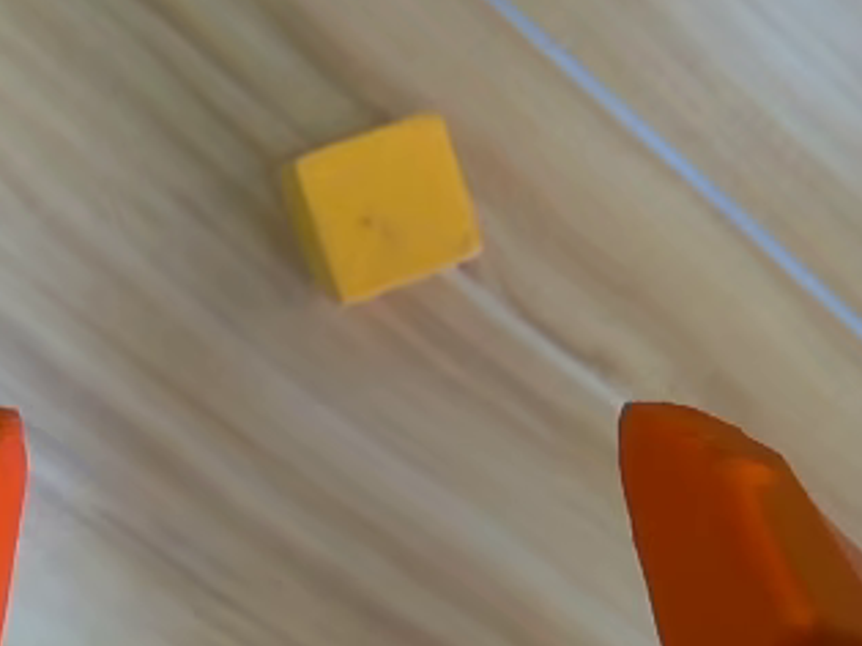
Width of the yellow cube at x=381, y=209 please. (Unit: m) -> The real-world width of the yellow cube at x=381, y=209 is close to 0.044 metres.
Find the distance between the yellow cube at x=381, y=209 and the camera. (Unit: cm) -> Looking through the camera, the yellow cube at x=381, y=209 is about 27.5 centimetres away.
